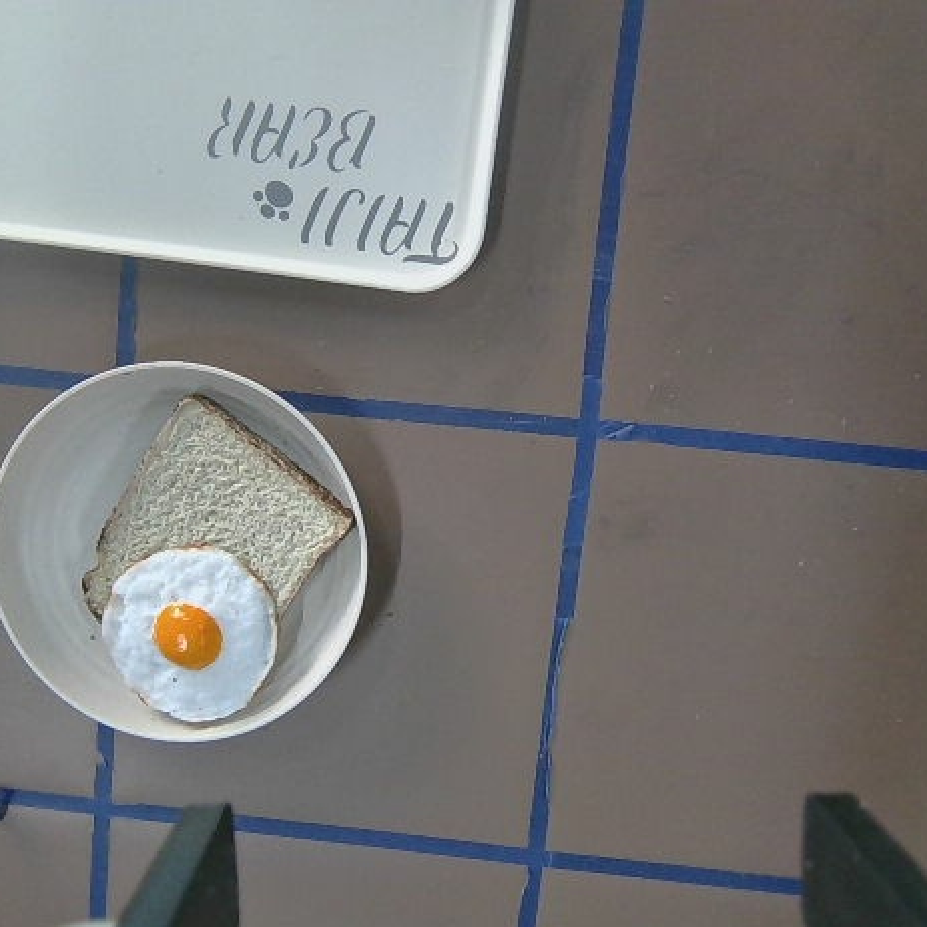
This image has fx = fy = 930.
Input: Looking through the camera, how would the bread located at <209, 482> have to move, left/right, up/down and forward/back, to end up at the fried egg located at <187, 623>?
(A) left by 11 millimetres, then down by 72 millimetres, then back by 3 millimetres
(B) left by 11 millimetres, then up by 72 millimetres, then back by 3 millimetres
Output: (A)
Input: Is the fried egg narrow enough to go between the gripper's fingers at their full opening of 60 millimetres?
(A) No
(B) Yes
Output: (A)
